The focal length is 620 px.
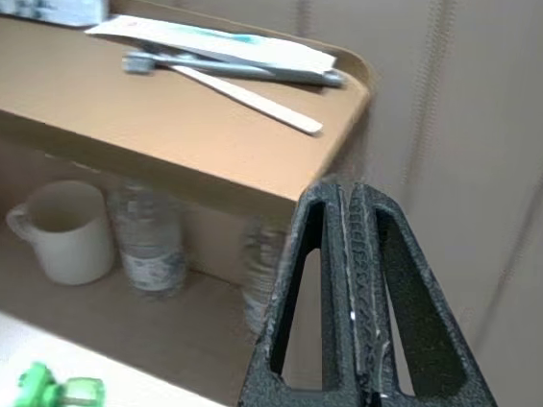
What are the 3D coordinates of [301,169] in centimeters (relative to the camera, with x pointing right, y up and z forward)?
(2.1, 2.3, 42.8)

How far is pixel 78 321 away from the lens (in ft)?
2.428

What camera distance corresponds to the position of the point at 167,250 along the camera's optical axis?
2.320 ft

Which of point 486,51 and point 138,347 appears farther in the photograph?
point 138,347

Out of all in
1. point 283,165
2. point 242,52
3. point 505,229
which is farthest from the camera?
point 505,229

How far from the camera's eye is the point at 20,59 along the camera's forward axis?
0.522m

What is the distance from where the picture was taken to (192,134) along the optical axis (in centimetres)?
45.4

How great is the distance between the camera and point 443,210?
2.066 feet

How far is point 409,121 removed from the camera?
0.576 meters

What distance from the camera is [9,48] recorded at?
0.535 m

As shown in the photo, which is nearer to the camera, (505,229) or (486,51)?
(486,51)

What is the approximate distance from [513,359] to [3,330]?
0.608 metres

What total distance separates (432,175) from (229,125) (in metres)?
0.237

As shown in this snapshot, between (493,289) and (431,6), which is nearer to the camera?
(431,6)

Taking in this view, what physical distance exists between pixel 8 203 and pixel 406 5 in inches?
24.14

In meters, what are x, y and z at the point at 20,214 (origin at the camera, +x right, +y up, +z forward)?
(-0.311, -0.015, 0.783)

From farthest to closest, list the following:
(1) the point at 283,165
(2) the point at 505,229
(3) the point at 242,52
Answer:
1. (2) the point at 505,229
2. (3) the point at 242,52
3. (1) the point at 283,165

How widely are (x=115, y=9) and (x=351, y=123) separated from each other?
261 mm

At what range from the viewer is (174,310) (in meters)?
0.757

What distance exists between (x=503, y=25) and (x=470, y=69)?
0.152ft

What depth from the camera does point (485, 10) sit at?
48.1cm

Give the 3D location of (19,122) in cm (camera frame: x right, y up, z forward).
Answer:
(-17.7, 5.7, 44.5)

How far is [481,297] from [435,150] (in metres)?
0.203
